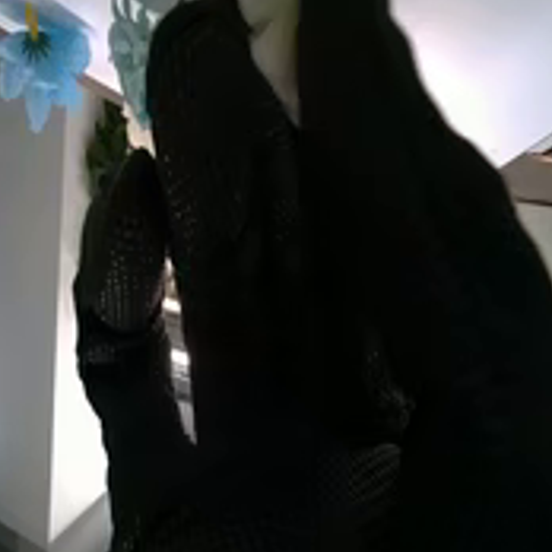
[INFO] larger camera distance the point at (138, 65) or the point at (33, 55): the point at (33, 55)
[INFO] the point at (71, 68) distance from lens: 16.4 centimeters
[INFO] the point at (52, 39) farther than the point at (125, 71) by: 4.4 centimeters
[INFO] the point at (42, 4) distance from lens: 15.5 centimeters
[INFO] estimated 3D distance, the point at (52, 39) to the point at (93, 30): 2.0 centimeters
